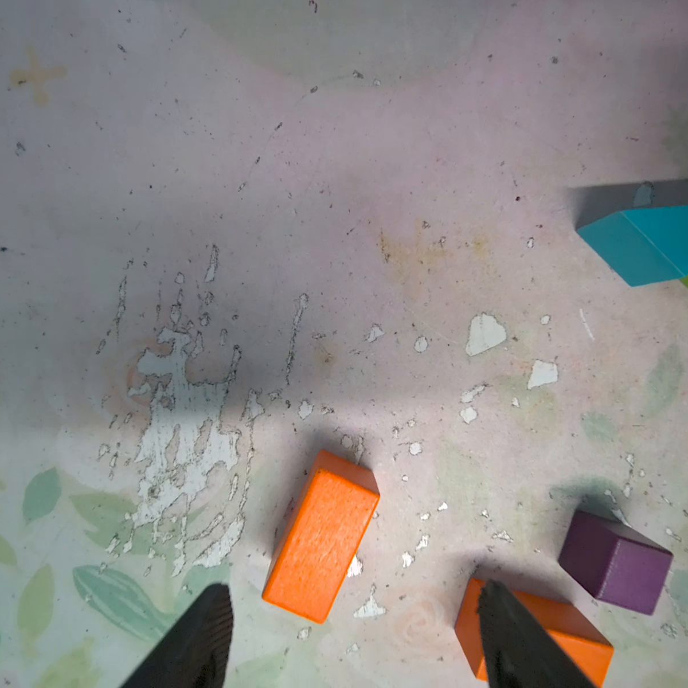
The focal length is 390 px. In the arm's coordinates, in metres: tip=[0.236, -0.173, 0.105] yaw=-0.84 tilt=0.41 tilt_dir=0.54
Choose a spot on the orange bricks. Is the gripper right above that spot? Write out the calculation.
Orange bricks: pixel (322, 536)
Where the gripper would land: (344, 478)
Error right in the image ≈ -0.009 m
Error up in the image ≈ -0.022 m
Image right, in the arm's axes = (cos(yaw), sin(yaw)) = (cos(-0.84), sin(-0.84)) = (0.667, -0.745)
Image up, in the arm's axes = (-sin(yaw), cos(yaw)) = (0.745, 0.667)
Move = error right × image right + error up × image up = -0.009 × (0.667, -0.745) + (-0.022) × (0.745, 0.667) = (-0.022, -0.008) m
New position = tip + move = (0.236, -0.173) + (-0.022, -0.008) = (0.214, -0.181) m
Distance to move = √((-0.022)² + (-0.008)²) = 0.023 m
Lined up (within 0.02 m)? 0.023 ≥ 0.02, so no
